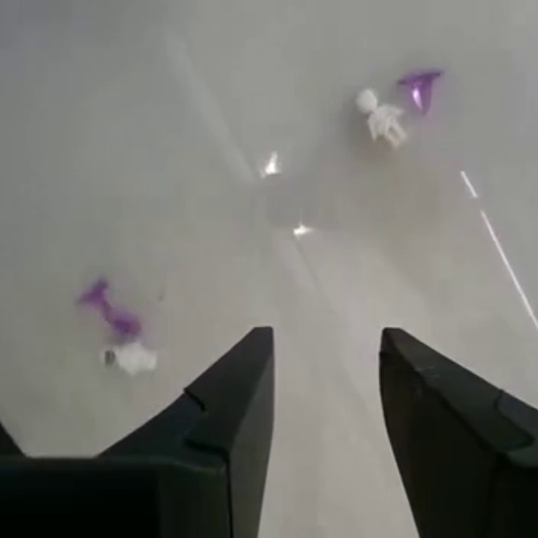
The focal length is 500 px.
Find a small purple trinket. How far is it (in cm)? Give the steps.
Location: (418, 81)
Endpoints: (409, 98), (442, 73)
Span in pixels = sqrt((442 - 409)^2 + (98 - 73)^2) = 41 px
True span: about 2.1 cm
Depth = focal length * true span / span in pixels = 500 * 2.1 / 41 = 25.6 cm
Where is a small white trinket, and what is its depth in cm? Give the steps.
Location: (382, 113)
Endpoints: (370, 88), (396, 145)
Span in pixels = sqrt((396 - 370)^2 + (145 - 88)^2) = 63 px
True span: about 3.3 cm
Depth = focal length * true span / span in pixels = 500 * 3.3 / 63 = 26.2 cm
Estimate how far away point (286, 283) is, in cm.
29.9
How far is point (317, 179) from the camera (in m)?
0.284
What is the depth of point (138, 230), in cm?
30.2
